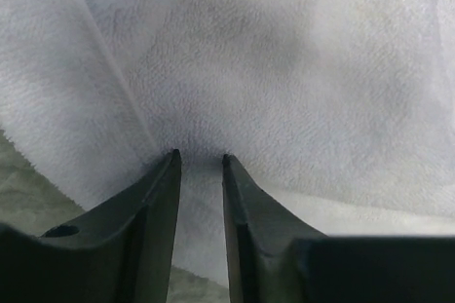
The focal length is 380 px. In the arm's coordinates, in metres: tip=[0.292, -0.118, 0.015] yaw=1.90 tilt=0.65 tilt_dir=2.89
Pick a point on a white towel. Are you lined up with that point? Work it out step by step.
White towel: at (325, 31)
Going straight down, the gripper lands at: (196, 157)
Gap right in the image: about 0.053 m
Gap up in the image: about 0.048 m
Image right, in the arm's axes = (cos(yaw), sin(yaw)) = (cos(1.90), sin(1.90)) = (-0.323, 0.946)
Image up, in the arm's axes = (-sin(yaw), cos(yaw)) = (-0.946, -0.323)
Move = gap right * image right + gap up * image up = 0.053 * (-0.323, 0.946) + 0.048 * (-0.946, -0.323) = (-0.063, 0.035) m
New position = tip + move = (0.292, -0.118) + (-0.063, 0.035) = (0.229, -0.083) m
Distance to move = sqrt((-0.063)^2 + 0.035^2) = 0.072 m
Lined up (within 0.02 m)? 0.072 >= 0.02, so no
